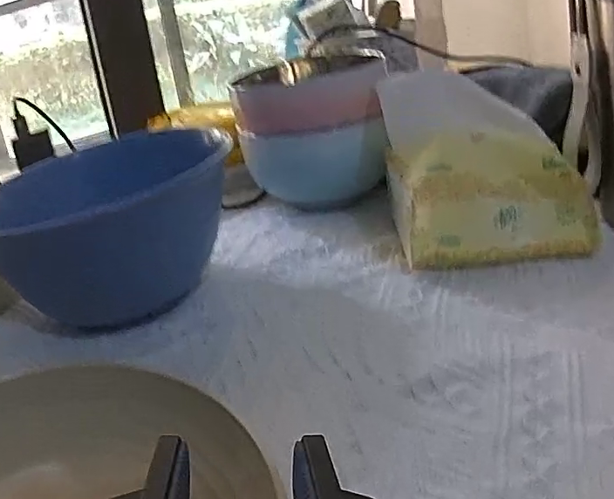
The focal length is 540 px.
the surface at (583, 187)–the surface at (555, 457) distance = 17 centimeters
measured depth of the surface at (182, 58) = 198 centimeters
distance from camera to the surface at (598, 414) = 19 centimeters
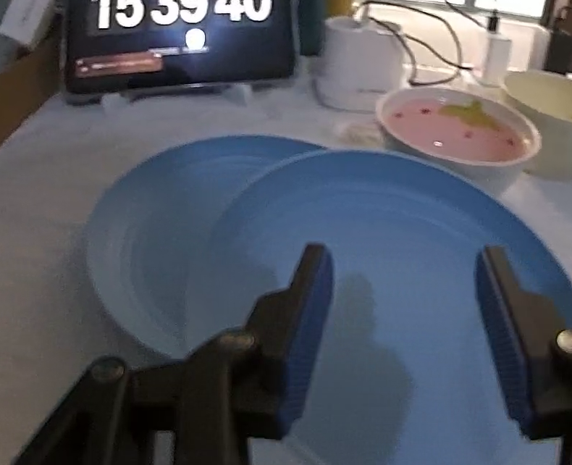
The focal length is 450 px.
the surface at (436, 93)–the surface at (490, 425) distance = 27 centimeters
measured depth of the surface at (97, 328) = 22 centimeters
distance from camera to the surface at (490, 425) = 17 centimeters
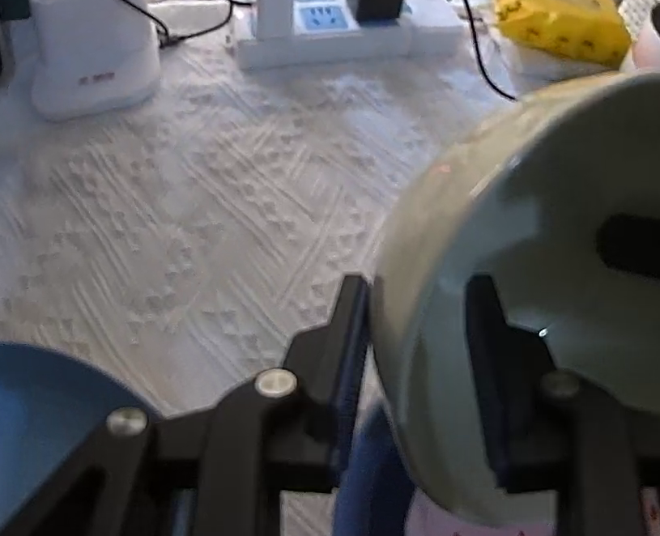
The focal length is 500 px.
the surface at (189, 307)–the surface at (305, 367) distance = 18 centimeters
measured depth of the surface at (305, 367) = 9 centimeters
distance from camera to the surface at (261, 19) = 31 centimeters
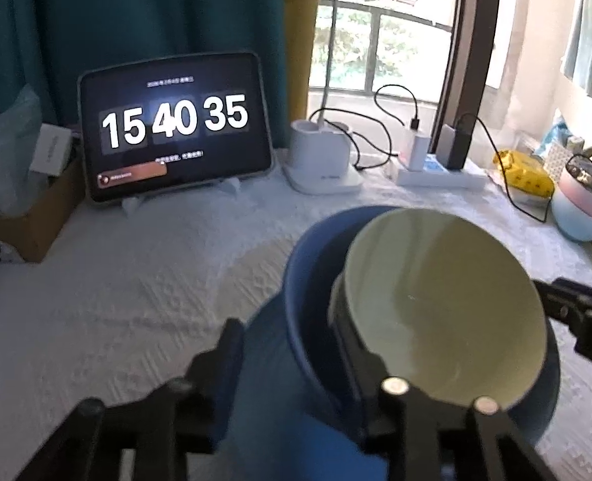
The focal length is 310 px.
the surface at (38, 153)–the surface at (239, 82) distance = 27 centimeters
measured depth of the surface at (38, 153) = 22 centimeters
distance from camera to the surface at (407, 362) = 14 centimeters
